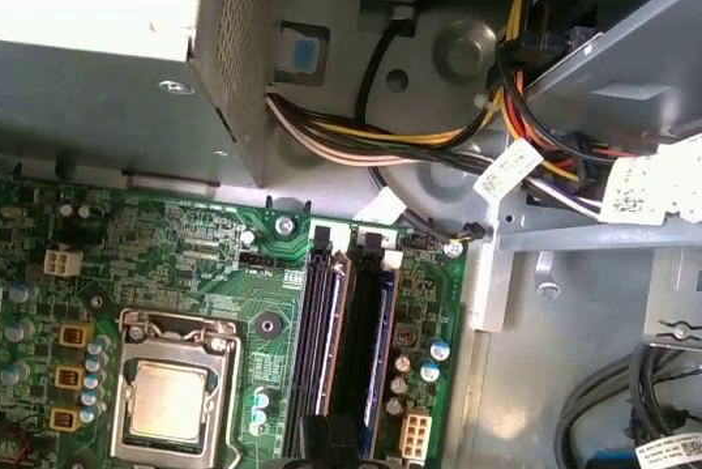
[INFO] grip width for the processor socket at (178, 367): 1.9 inches
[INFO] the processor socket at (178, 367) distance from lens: 8.7 inches
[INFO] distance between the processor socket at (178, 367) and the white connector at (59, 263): 2.6 inches
